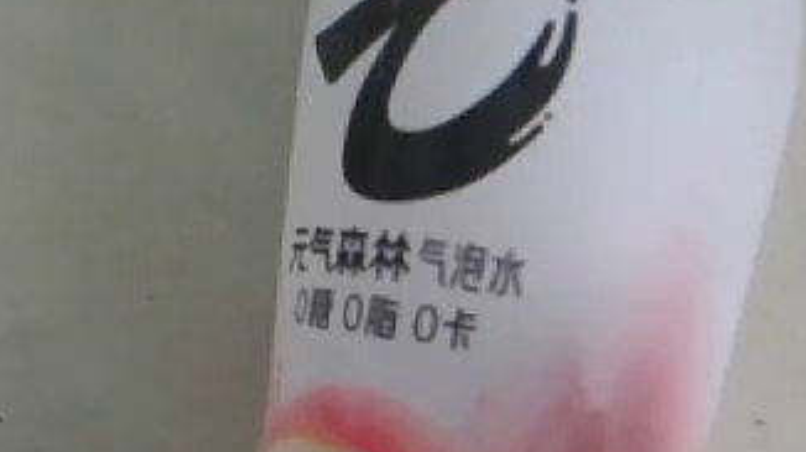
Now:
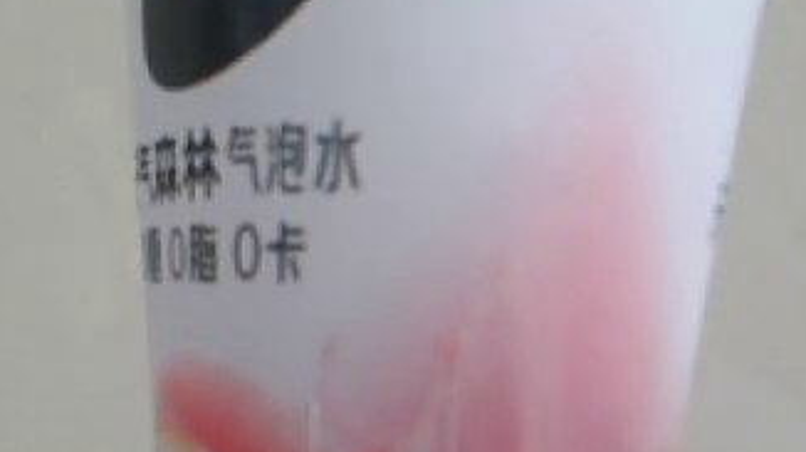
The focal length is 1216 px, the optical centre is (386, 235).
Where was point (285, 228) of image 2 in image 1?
moved
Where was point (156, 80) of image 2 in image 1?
moved
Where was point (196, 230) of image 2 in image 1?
moved
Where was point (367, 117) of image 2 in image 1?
moved
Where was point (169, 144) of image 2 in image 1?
moved
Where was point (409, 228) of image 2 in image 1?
moved
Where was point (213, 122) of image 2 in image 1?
moved
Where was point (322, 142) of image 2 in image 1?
moved
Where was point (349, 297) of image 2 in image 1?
moved
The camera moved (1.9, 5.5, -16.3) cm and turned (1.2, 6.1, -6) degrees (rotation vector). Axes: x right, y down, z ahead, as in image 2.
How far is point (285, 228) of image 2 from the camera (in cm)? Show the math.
Same point in image 1: it moved, so can't triangulate
Estimated depth ≈ 9.6 cm
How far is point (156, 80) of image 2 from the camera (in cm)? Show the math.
Same point in image 1: it moved, so can't triangulate
Estimated depth ≈ 10.2 cm
